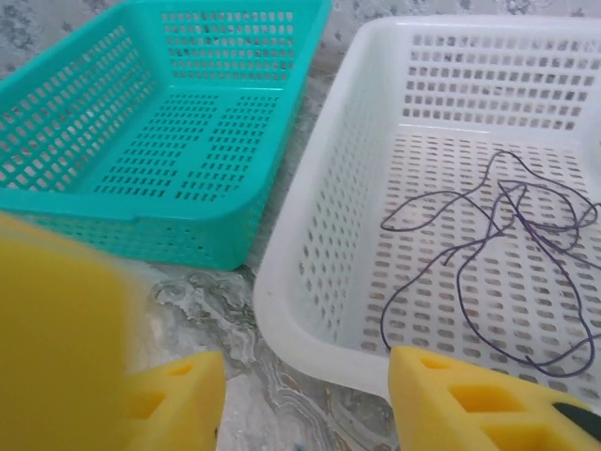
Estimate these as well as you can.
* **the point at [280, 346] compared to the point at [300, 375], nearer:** The point at [280, 346].
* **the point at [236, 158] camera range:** 0.383 metres.
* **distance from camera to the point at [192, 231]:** 0.223 metres.
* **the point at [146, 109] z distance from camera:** 0.458 metres.
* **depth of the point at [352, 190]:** 0.274 metres.
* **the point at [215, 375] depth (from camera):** 0.086 metres.
